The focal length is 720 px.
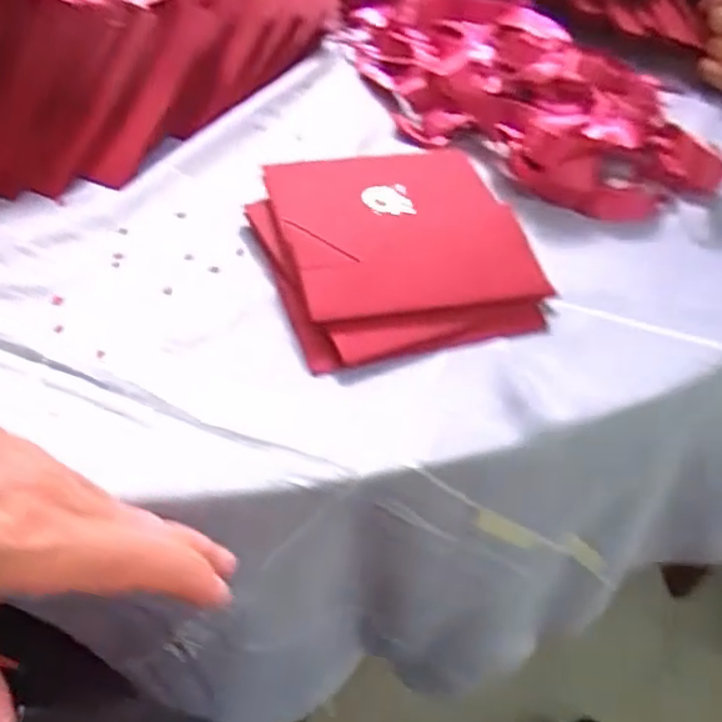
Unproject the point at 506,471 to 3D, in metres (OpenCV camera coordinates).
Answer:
(0.072, 0.054, 0.352)

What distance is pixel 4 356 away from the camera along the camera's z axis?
0.35m

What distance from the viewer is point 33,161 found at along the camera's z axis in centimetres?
44.9

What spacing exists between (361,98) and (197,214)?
0.20m

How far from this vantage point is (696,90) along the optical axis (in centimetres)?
65.0

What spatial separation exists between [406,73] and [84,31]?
24.8 cm

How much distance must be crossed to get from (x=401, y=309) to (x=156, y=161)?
21.5cm

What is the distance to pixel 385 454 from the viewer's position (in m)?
0.33

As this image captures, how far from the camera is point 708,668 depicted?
3.986 ft

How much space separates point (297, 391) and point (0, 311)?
0.541 ft

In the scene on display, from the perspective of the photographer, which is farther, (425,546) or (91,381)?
(425,546)

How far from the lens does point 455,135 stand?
544 millimetres

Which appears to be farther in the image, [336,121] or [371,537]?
[336,121]

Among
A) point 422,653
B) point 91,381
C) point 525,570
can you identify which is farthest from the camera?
point 422,653

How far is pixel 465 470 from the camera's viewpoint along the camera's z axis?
340mm

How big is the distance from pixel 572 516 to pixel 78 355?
28.3 centimetres

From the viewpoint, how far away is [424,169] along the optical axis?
465mm

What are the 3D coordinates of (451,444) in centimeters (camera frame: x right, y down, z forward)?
(4.3, 3.9, 34.0)

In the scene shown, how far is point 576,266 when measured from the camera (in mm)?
456

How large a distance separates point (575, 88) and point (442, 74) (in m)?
0.10

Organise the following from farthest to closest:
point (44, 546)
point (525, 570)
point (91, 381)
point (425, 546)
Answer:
point (525, 570), point (425, 546), point (91, 381), point (44, 546)

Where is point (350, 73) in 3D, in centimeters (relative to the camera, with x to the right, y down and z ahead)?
(-0.9, -23.8, 59.2)
